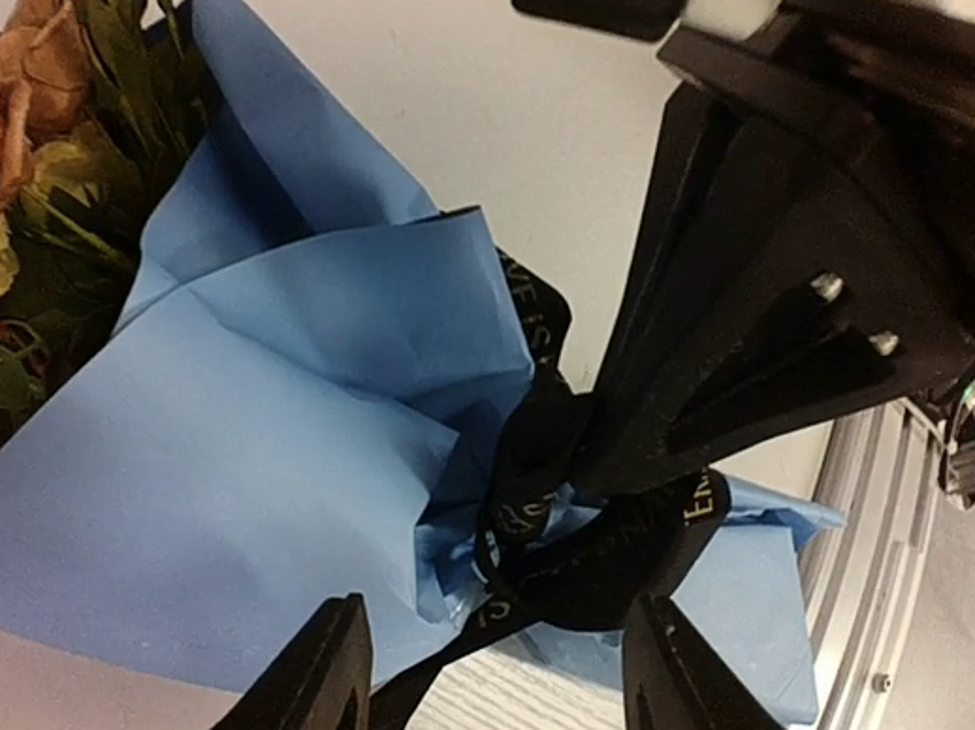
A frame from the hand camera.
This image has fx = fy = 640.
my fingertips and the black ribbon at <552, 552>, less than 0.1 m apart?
Yes.
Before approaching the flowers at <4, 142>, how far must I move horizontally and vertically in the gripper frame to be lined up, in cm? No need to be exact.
Left: 16 cm; up: 6 cm.
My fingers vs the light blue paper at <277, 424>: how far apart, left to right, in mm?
Left: 53 mm.
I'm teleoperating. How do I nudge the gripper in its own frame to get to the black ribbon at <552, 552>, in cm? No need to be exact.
Right: 1 cm; down: 5 cm; forward: 6 cm.
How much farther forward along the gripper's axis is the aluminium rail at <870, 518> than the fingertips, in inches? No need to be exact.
6 in.
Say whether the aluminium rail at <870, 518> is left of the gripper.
No.
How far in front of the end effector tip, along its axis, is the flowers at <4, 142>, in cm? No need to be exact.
10 cm.
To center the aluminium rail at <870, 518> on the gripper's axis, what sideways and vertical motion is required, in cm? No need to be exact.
Right: 20 cm; down: 16 cm.
